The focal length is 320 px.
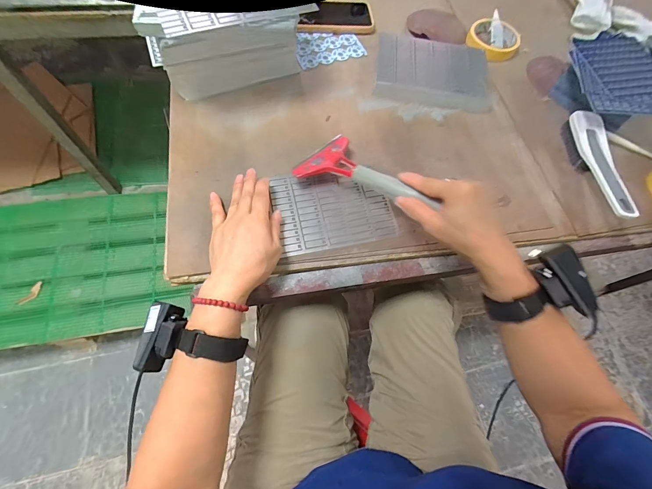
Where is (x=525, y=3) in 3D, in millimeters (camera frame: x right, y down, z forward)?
(412, -496, 659)

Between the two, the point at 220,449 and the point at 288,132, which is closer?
the point at 220,449

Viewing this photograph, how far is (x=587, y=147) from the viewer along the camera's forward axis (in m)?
0.490

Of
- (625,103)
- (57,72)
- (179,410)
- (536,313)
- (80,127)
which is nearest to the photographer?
(179,410)

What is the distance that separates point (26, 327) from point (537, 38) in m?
1.485

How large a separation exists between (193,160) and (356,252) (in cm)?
25.6

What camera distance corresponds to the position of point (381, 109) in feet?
1.702

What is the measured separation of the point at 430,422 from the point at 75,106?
62.80 inches

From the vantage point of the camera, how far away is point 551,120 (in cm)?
54.2

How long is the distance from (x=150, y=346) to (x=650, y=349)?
5.332ft

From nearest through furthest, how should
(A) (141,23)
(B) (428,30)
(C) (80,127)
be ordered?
(A) (141,23) < (B) (428,30) < (C) (80,127)

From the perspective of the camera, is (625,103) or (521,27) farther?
(521,27)

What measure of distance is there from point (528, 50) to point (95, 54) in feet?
5.240

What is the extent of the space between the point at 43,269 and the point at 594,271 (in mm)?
2020

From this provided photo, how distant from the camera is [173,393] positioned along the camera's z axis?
0.993 ft

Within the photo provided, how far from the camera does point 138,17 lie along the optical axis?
38.4cm

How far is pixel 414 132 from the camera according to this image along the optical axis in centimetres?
50.3

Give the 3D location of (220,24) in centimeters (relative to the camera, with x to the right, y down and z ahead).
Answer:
(-12.9, -26.7, 38.9)

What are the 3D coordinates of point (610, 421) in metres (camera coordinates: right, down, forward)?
(0.265, 0.165, 0.297)

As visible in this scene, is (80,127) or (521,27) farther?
(80,127)

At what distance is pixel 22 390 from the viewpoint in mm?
965

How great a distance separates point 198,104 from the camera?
0.481 m

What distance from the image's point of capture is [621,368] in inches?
44.86
